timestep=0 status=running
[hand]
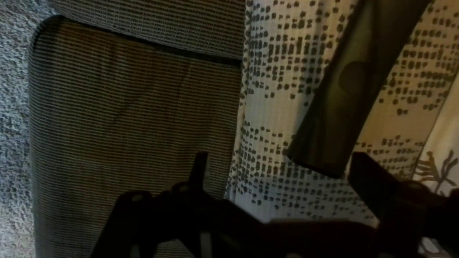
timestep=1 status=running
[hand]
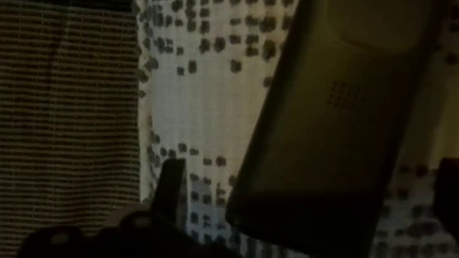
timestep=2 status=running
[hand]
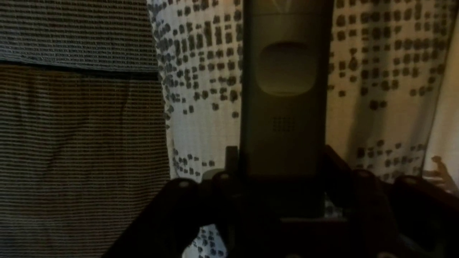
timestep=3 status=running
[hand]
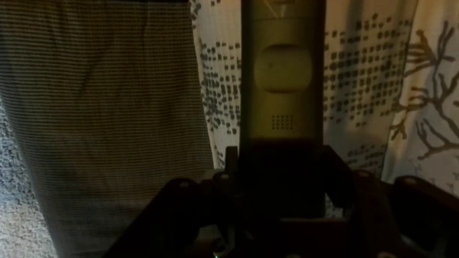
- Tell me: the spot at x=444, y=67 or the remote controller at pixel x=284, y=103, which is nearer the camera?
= remote controller at pixel x=284, y=103
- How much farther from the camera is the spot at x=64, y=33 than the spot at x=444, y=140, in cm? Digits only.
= 12.3
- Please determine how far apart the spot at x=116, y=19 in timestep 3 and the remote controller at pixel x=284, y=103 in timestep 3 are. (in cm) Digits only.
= 31.4
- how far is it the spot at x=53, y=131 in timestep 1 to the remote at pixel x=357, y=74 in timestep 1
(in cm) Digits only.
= 26.9
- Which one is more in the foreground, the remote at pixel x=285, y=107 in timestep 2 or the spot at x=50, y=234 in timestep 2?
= remote at pixel x=285, y=107 in timestep 2
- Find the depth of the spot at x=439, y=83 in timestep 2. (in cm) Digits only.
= 17.0
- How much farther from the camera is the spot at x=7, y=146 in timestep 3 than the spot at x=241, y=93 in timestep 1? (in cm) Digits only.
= 67.4
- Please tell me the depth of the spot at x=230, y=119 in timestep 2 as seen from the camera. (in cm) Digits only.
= 17.1
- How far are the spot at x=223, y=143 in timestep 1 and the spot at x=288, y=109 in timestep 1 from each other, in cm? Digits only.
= 4.5
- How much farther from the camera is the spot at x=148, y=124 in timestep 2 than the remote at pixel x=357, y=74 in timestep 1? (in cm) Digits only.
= 19.7
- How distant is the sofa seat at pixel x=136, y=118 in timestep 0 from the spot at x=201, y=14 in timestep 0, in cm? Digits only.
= 18.2
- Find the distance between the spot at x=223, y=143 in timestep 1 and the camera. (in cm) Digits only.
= 19.0
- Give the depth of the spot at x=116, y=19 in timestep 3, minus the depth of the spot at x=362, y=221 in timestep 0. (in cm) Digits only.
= 6.8
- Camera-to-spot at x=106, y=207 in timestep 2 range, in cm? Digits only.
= 35.9
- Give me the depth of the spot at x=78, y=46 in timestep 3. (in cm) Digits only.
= 35.7
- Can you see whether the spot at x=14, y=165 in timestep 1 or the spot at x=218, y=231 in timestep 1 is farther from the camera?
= spot at x=14, y=165 in timestep 1
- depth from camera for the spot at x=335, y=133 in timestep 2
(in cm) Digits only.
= 16.4
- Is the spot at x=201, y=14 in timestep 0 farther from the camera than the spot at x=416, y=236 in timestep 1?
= yes
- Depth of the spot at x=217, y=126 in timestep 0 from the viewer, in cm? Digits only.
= 43.4
